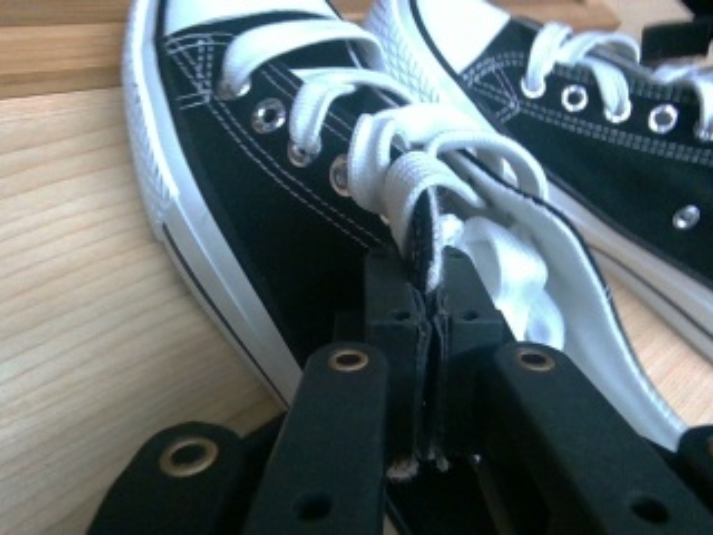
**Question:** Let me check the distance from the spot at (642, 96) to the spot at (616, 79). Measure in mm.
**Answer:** 12 mm

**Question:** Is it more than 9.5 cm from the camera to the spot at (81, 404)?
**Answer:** yep

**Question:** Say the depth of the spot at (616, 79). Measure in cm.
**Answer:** 17.3 cm

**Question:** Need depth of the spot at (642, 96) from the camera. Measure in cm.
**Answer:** 17.2 cm

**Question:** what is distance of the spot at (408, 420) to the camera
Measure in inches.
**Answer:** 3.2 in

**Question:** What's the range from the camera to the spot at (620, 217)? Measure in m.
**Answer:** 0.183 m

